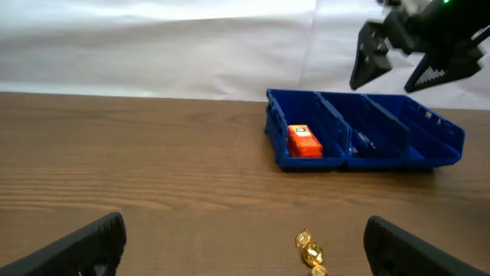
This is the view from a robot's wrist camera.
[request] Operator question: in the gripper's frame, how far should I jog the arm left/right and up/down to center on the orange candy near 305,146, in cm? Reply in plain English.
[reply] Aligning the claw with the orange candy near 305,146 in the gripper frame takes 8.4 cm right and 11.0 cm down.
